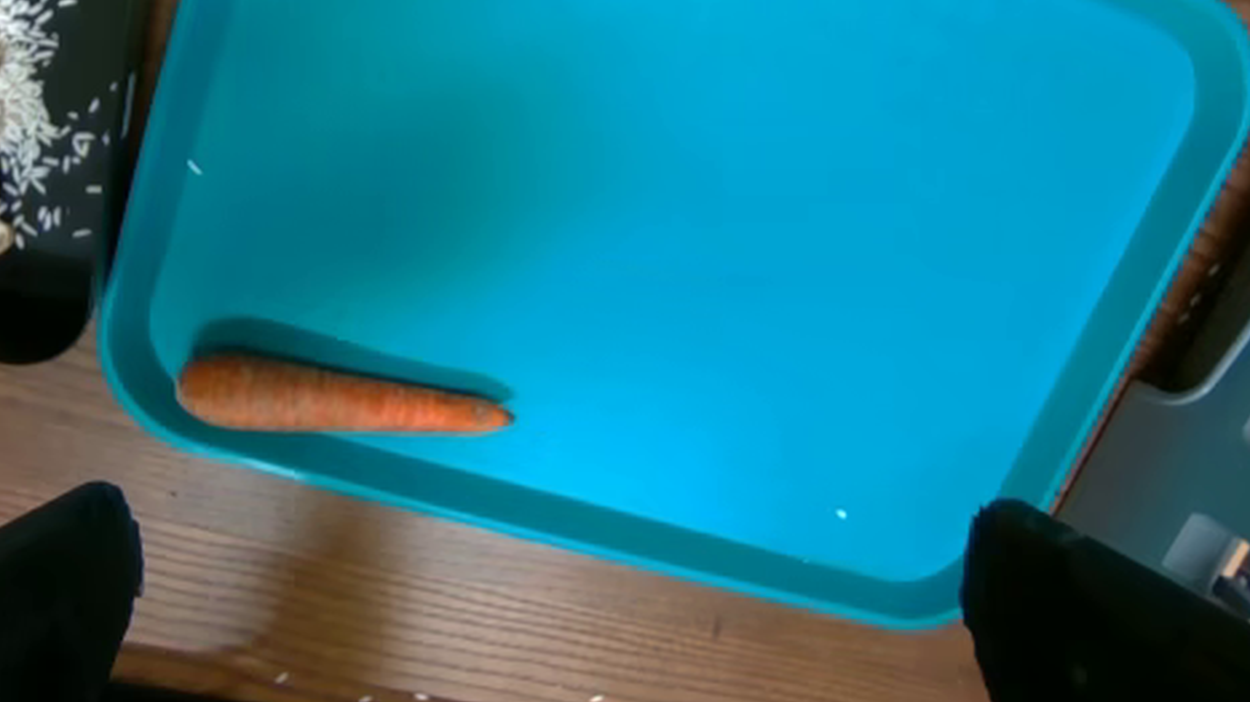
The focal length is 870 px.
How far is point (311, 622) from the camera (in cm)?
38.6
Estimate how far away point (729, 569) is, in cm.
38.7
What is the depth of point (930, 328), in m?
0.379
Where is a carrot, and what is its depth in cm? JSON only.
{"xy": [244, 392], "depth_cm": 32.9}
